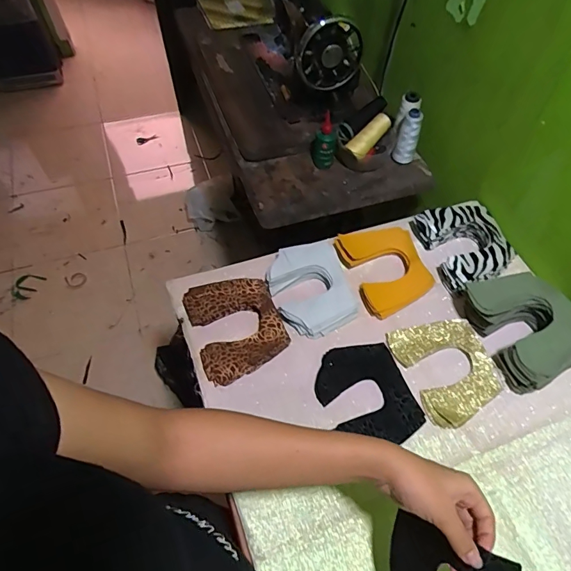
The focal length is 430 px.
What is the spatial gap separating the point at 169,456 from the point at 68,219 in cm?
176.5

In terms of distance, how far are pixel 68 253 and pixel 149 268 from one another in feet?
1.12

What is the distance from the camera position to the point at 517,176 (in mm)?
741

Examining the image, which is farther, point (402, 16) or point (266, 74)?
point (266, 74)

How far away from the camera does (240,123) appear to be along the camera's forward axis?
1.03m

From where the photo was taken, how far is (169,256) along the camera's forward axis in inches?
68.78

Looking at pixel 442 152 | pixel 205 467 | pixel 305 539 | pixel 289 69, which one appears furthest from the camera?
pixel 289 69

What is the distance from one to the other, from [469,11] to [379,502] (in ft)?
2.71

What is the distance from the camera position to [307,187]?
2.891ft

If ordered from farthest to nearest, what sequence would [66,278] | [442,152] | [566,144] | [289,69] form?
[66,278] → [289,69] → [442,152] → [566,144]

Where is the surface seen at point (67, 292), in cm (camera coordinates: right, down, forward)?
(-82.7, 2.7, 167.9)

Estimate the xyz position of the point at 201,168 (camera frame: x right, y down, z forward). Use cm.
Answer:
(-39.4, -55.1, 205.2)

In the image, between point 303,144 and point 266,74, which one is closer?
point 303,144

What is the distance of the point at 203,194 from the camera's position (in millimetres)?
1715

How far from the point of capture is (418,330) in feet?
2.22

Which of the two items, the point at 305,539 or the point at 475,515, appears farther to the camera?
the point at 305,539

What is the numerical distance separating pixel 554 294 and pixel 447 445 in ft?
0.95

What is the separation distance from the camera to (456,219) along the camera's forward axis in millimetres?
755

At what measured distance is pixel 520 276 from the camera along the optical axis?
0.66 meters

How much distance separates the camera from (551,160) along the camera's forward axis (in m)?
0.67

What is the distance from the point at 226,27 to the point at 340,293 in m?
0.96

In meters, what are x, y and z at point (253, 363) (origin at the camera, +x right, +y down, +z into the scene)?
(-0.047, 0.116, 0.633)

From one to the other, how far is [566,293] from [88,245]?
1684mm
